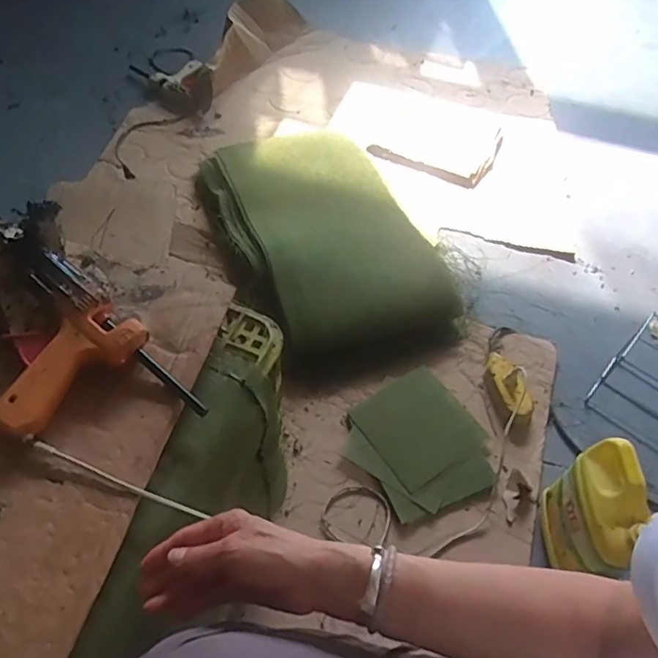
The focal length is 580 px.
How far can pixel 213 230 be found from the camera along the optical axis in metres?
1.16

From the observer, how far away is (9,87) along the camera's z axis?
4.849 feet

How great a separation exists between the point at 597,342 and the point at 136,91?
1.25m

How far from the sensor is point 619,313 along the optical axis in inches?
45.83

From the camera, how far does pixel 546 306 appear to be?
1.16m

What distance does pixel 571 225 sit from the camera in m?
1.37

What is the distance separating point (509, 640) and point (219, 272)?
88.3 cm

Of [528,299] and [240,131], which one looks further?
[240,131]

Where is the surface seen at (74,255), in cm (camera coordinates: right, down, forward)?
(-30.9, -9.0, 69.4)

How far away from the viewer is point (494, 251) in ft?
4.03

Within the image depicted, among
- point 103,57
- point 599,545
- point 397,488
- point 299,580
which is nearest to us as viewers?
point 299,580

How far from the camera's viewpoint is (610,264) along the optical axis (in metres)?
1.25

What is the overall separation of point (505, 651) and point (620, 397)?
0.75 metres

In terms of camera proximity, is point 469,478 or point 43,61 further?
point 43,61

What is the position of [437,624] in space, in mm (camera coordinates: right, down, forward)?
(76, 205, 406)

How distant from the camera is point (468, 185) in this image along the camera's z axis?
1374 millimetres

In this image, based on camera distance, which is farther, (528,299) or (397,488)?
(528,299)

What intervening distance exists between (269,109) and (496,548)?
3.795ft

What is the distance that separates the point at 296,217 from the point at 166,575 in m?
0.77

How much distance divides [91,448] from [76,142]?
1.09 m

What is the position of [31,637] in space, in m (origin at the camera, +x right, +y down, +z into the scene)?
(-0.236, 0.244, 0.456)

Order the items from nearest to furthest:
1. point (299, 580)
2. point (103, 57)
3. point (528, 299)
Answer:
point (299, 580) → point (528, 299) → point (103, 57)

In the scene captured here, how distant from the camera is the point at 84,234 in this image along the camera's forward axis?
3.745 ft
